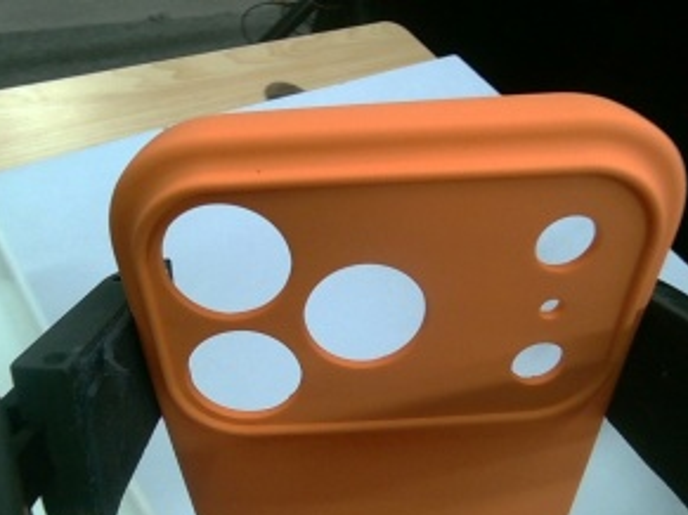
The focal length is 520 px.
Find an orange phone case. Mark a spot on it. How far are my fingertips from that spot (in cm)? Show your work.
Where the fingertips would meet: at (367, 292), depth ≈ 11.2 cm
Orange phone case: at (414, 464), depth ≈ 9.1 cm
Ahead = object depth - fingertip depth = 9.1 - 11.2 = -2.1 cm
Right of the fingertips ≈ 0.7 cm
Down from the fingertips ≈ 3.0 cm
Total distance = sqrt(ahead^2 + right^2 + down^2) = sqrt((-2.1)^2 + 0.7^2 + 3.0^2) = 3.7 cm
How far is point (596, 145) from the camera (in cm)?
6.4
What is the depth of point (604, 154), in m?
0.064
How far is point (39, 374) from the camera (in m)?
0.064
